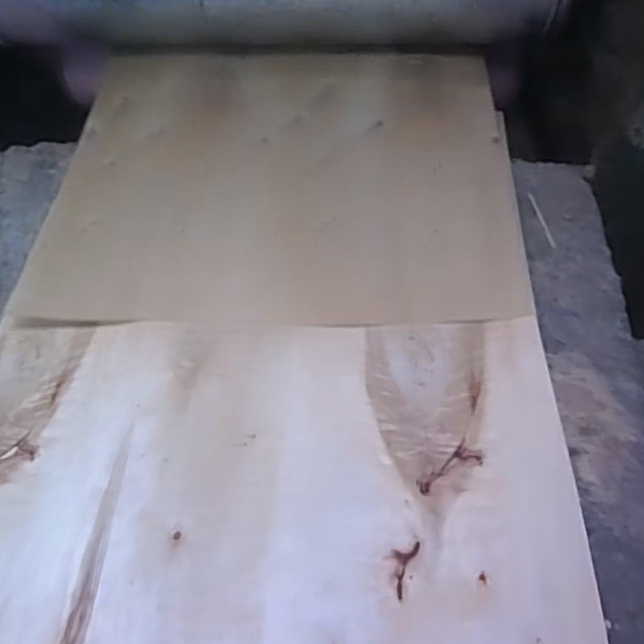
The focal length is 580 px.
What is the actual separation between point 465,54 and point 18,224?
3.127 feet

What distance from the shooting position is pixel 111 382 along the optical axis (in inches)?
32.70

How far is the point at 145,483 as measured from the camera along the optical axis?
0.718 m

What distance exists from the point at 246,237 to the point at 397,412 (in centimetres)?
41.2

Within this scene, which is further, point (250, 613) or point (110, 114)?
point (110, 114)

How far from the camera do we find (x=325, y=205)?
3.413ft

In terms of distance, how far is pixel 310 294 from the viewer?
36.38 inches

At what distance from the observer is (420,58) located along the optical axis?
126.6 cm

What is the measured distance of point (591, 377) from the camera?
847 millimetres

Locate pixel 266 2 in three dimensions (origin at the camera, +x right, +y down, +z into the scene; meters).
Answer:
(-0.107, -0.580, 1.166)

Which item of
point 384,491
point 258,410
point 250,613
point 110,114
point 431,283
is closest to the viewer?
point 250,613

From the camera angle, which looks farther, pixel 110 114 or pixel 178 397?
pixel 110 114

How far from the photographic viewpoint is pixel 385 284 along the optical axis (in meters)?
0.925

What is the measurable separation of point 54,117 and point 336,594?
1319 millimetres

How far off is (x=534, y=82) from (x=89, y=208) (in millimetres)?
1023

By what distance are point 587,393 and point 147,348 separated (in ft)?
2.102

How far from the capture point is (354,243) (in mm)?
980

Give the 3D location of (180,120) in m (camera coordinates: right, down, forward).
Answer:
(-0.290, -0.395, 1.230)

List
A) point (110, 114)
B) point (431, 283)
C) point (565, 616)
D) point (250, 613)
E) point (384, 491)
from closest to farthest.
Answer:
point (565, 616) < point (250, 613) < point (384, 491) < point (431, 283) < point (110, 114)

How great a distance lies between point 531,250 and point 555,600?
616mm

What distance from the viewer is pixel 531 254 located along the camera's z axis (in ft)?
3.299

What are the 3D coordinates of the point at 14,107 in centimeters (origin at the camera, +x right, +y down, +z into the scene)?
(-70.6, -47.7, 137.6)

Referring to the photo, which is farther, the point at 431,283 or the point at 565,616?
the point at 431,283
